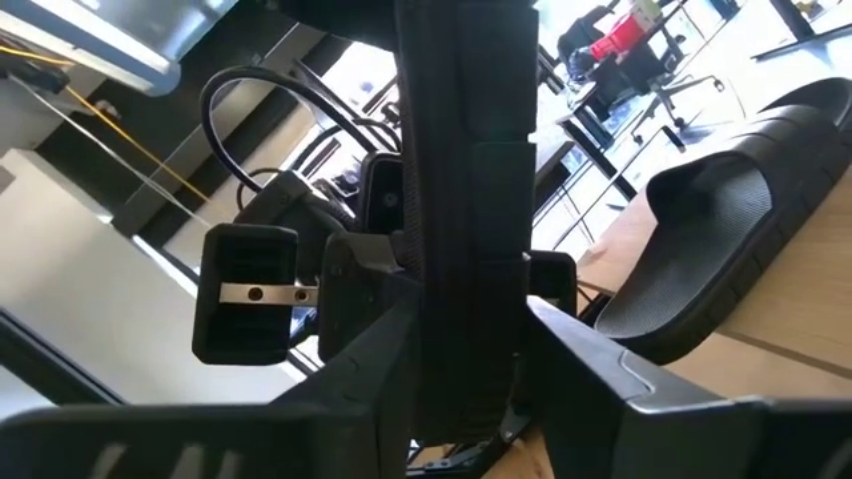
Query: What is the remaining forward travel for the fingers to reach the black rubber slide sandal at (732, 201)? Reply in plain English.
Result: 18.7 cm forward.
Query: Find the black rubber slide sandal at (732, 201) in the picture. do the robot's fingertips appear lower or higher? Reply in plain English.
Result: In the picture, the robot's fingertips appear lower than the black rubber slide sandal at (732, 201).
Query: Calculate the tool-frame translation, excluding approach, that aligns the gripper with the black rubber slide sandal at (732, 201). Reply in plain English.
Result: You'd move 19.4 cm to the right and 2.2 cm down.
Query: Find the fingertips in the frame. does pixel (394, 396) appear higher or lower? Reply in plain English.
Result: In the frame, pixel (394, 396) appears lower than the fingertips.
